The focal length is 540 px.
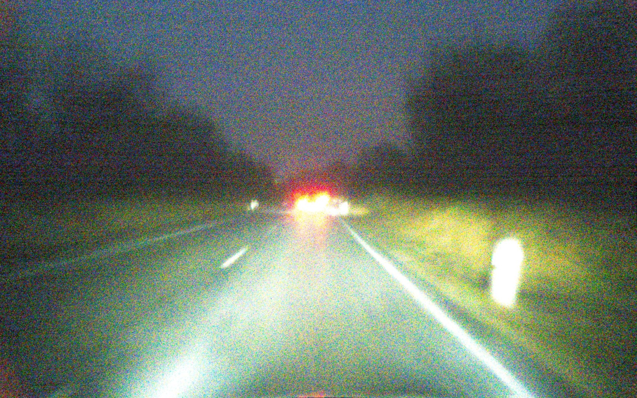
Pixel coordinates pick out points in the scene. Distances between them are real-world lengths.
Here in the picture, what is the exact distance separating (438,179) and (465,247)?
14.2 m

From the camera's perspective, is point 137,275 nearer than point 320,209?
Yes

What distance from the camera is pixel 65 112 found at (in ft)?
112

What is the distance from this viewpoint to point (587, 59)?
37.5ft

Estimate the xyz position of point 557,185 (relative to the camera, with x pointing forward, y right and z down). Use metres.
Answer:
(16.43, 7.16, -0.31)

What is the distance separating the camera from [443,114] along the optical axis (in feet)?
90.7

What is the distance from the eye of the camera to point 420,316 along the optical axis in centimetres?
703

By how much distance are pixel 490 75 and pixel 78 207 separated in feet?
62.4

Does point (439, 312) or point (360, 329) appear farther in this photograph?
point (439, 312)

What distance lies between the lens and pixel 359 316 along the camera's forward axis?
7.02 meters

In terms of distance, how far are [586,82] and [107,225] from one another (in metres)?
20.5

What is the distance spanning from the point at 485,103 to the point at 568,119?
30.1 ft

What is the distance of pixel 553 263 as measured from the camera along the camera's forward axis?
11.9 m

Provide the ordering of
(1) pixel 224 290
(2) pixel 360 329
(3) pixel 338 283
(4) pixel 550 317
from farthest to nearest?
(3) pixel 338 283, (1) pixel 224 290, (4) pixel 550 317, (2) pixel 360 329

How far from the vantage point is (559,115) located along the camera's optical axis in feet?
53.3

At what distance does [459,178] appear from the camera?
25934 millimetres

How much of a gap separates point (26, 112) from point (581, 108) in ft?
83.7

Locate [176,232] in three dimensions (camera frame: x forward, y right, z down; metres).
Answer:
(22.84, -6.30, 1.49)

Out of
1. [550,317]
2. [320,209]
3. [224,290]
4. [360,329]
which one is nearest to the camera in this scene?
[360,329]

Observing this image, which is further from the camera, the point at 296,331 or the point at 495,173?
the point at 495,173

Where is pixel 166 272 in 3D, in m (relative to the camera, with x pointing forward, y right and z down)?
(10.59, -3.10, 1.45)

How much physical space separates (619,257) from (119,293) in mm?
9320

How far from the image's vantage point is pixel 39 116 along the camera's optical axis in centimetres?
2872
